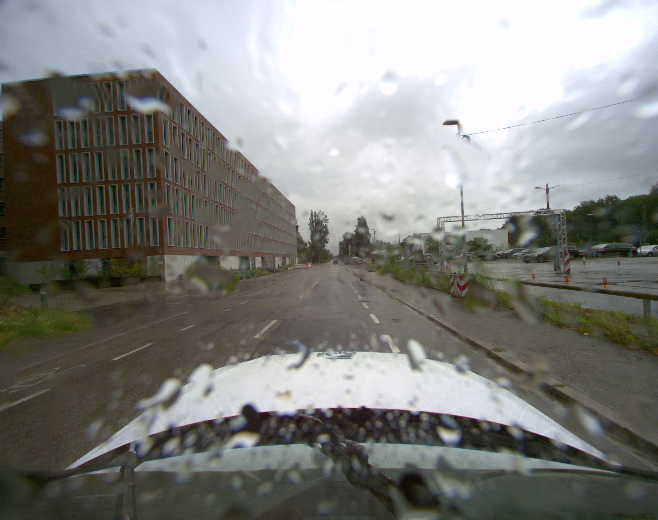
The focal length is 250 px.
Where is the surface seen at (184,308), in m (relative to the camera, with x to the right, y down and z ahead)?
(-6.13, 2.03, 10.12)

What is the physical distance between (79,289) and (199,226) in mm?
13942

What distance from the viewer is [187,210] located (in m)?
28.4

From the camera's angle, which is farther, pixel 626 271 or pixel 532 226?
pixel 532 226

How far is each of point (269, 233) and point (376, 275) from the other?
38363 millimetres

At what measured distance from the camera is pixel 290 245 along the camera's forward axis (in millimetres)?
79030

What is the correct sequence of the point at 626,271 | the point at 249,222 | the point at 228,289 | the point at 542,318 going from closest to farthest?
the point at 542,318 → the point at 626,271 → the point at 228,289 → the point at 249,222

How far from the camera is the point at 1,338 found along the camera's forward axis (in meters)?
5.48

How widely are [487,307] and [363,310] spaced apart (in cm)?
400

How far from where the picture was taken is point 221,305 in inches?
424

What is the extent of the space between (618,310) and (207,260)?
38.7 m

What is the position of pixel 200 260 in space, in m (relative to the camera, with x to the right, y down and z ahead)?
(-16.50, 0.26, 30.42)

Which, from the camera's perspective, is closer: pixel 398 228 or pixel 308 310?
pixel 308 310

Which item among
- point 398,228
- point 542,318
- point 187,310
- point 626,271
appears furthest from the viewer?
point 398,228

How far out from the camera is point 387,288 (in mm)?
13335

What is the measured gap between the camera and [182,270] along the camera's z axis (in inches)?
1061

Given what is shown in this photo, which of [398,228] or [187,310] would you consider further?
[398,228]

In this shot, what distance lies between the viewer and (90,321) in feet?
25.4

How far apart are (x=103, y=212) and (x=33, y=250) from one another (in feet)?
27.0

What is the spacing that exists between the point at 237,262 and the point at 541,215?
3864 centimetres

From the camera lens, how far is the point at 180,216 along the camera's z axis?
1065 inches

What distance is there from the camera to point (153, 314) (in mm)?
9218

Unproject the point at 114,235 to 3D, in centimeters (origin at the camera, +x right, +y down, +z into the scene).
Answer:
(-2220, -232, 2498)
